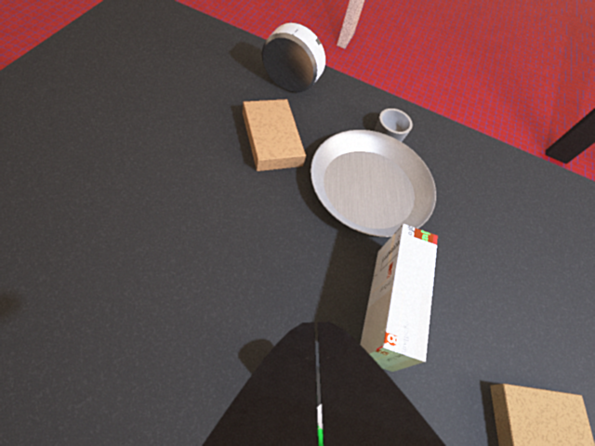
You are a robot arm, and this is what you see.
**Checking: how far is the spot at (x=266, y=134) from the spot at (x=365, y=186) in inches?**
5.6

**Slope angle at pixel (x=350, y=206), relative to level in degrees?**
0

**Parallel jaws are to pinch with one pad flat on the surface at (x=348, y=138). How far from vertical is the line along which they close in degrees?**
45

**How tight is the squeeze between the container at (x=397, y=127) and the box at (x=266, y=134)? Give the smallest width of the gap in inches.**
4.7

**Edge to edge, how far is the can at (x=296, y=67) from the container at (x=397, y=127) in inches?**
4.0

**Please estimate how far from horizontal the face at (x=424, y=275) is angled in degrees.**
0

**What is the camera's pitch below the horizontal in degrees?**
59

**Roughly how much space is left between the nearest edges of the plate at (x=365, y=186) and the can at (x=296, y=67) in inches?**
3.3

